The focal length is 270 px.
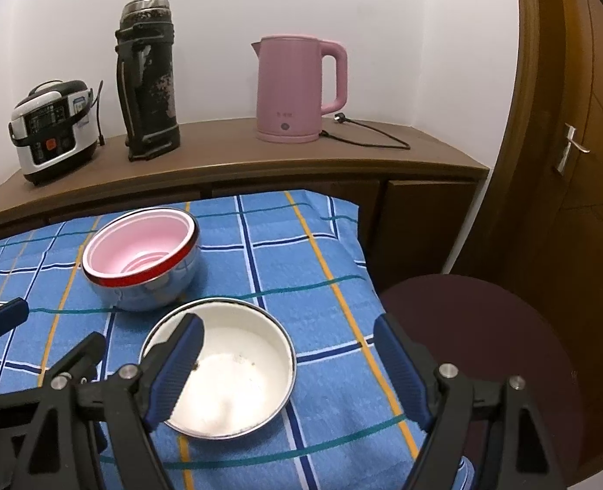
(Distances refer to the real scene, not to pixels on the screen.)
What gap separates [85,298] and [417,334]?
47.6 centimetres

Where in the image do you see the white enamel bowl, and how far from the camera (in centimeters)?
[225, 376], 18.9 centimeters

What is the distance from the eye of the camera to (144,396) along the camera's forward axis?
2.33 inches

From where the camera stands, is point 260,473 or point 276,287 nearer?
point 260,473

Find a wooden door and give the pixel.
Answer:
(590,159)

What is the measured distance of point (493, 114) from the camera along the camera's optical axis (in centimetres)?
52.3

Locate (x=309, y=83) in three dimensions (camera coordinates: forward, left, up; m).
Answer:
(0.462, -0.019, 0.322)

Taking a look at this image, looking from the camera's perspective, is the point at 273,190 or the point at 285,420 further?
the point at 273,190

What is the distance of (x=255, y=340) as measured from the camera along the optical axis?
20.1cm

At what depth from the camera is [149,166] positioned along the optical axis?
1.309ft

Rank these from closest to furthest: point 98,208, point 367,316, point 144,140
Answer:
point 367,316
point 98,208
point 144,140

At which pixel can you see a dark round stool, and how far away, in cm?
[490, 354], 35.3 cm

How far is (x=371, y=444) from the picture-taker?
148 millimetres

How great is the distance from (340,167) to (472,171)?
391mm

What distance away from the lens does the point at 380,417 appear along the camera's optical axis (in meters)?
0.17

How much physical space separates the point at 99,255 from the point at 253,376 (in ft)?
0.63

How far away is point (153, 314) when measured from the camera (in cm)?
22.4

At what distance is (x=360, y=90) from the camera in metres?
0.76

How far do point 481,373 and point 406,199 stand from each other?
0.38m

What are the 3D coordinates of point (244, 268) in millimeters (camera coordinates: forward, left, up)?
(289, 64, -25)
